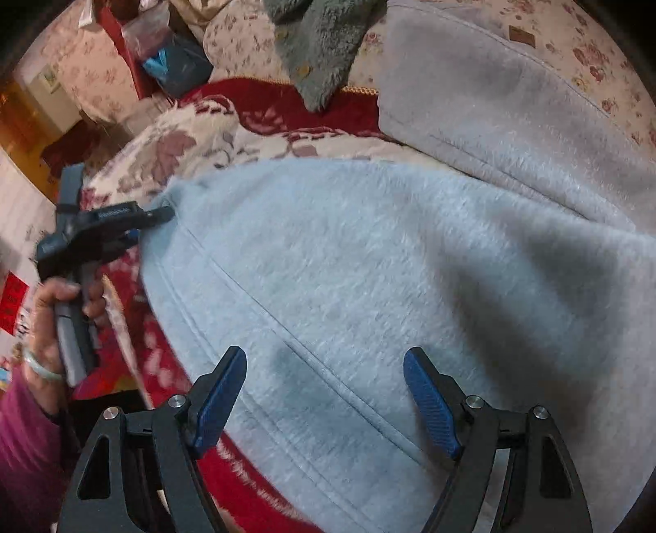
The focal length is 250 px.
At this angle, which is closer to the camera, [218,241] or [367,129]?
[218,241]

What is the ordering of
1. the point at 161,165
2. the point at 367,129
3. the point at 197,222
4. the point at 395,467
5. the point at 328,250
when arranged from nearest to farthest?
the point at 395,467
the point at 328,250
the point at 197,222
the point at 367,129
the point at 161,165

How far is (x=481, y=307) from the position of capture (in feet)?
0.361

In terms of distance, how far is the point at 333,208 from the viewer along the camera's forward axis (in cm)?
17.4

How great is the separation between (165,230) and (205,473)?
0.818ft

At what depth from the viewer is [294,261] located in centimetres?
16.5

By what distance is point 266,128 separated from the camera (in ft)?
1.307

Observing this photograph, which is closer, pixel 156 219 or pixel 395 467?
pixel 395 467

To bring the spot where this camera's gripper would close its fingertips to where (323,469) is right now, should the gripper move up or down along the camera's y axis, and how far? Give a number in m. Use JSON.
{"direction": "down", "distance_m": 0.055}

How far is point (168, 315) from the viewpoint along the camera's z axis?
182mm

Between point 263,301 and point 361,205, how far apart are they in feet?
0.302

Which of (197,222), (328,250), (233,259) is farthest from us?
(197,222)

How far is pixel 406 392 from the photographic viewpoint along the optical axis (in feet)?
0.361

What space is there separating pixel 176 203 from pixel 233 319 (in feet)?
0.653

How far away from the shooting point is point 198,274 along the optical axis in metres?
0.192

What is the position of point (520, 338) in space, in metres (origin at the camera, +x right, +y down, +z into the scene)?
(0.096, 0.028, 0.093)

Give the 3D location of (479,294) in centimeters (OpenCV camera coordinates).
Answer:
(8.0, 0.7, 11.2)

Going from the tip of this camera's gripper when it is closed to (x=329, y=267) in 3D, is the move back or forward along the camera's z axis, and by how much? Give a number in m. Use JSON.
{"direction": "forward", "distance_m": 0.026}

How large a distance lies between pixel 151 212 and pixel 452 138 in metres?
0.334

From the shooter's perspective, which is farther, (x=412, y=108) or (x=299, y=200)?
(x=412, y=108)

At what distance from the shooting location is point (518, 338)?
9.4cm

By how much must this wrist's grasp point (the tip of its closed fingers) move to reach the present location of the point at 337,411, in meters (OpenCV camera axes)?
(0.005, 0.028, -0.016)

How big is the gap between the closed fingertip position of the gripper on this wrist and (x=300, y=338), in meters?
0.018

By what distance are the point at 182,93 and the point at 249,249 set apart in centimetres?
104.3

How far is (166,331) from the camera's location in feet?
0.571

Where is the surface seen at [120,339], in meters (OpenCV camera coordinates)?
(-0.327, 0.091, 0.298)

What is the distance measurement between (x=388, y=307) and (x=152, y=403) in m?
0.227
